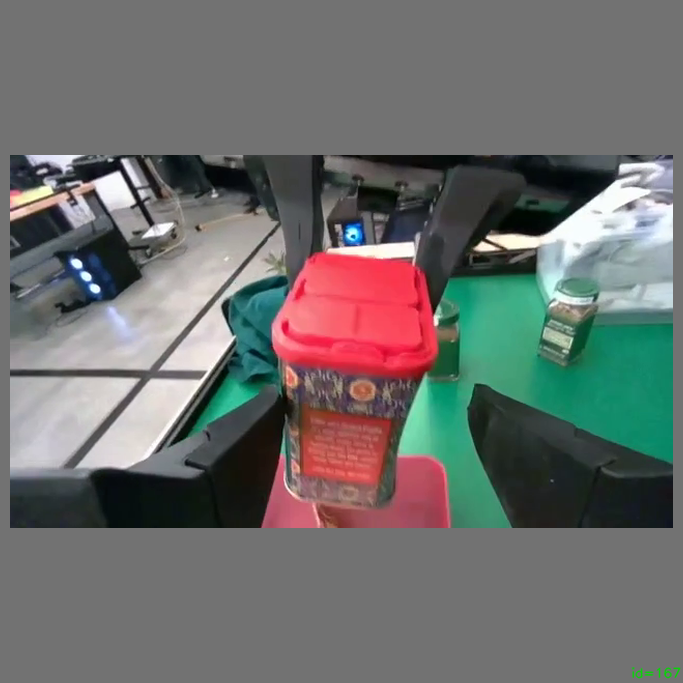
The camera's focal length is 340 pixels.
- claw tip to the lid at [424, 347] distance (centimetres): 2.7
